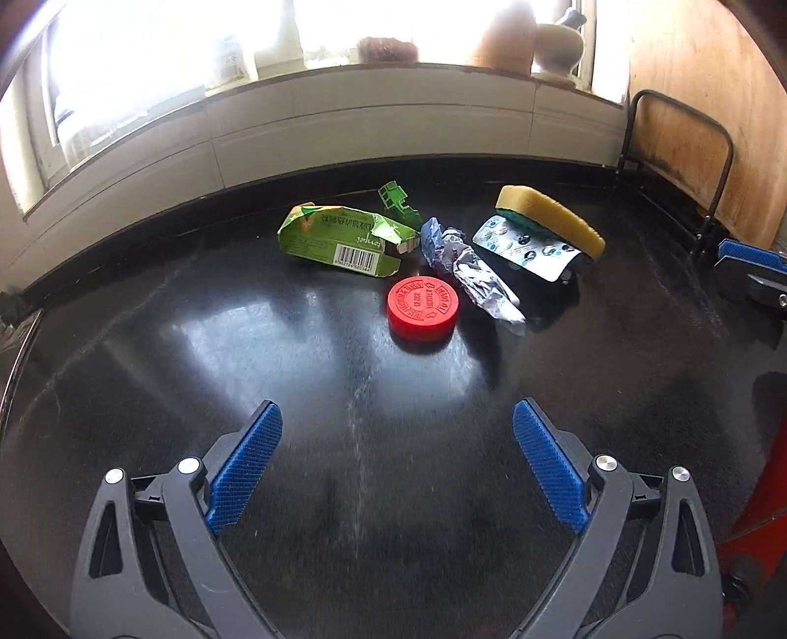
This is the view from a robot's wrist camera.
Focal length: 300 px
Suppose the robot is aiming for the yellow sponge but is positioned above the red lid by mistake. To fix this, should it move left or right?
right
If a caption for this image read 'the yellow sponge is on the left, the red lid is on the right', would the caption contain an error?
yes
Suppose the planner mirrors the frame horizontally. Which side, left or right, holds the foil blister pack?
left
